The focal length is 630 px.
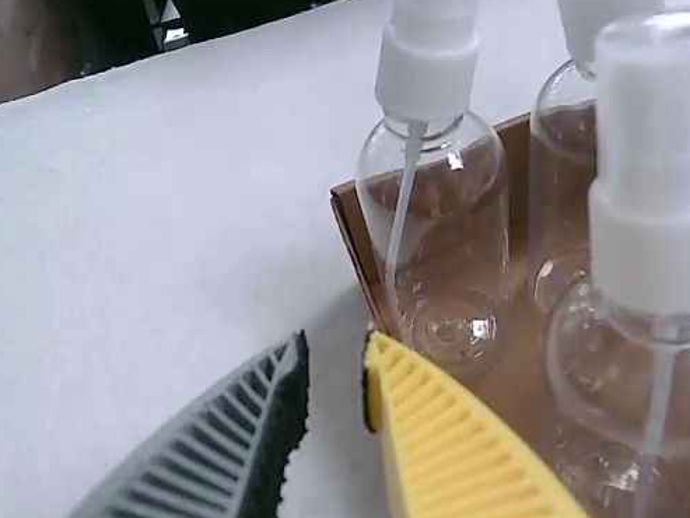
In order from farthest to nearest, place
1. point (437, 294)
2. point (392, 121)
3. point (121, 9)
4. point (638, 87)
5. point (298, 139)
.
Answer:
point (121, 9) → point (298, 139) → point (437, 294) → point (392, 121) → point (638, 87)

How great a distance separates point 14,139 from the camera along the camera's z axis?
1.235ft

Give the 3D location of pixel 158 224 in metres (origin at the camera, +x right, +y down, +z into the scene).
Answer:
(-0.089, -0.016, 0.304)

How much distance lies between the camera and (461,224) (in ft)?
0.55

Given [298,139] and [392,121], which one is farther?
[298,139]

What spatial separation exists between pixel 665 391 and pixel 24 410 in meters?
0.23

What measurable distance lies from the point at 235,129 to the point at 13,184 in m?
0.13

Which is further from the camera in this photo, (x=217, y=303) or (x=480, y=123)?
(x=217, y=303)

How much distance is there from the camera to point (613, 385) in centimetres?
11.5

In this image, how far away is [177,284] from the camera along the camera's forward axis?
0.28m

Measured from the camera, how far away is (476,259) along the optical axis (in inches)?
7.23

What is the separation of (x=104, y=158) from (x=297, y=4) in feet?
0.82

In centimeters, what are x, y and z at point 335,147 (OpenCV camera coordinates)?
(-0.5, -5.5, 31.0)

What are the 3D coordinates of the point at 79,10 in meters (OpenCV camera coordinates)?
(-0.544, -0.509, 1.295)

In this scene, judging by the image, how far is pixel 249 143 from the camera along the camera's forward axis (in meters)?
0.33

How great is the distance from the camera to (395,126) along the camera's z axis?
15.3 cm

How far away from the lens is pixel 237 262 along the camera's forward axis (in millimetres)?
277

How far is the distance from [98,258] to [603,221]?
0.832 ft

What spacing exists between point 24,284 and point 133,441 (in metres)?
0.11

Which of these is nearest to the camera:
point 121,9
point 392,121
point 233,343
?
point 392,121

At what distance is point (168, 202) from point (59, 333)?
79mm

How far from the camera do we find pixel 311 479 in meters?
0.21

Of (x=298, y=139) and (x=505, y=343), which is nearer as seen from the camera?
(x=505, y=343)
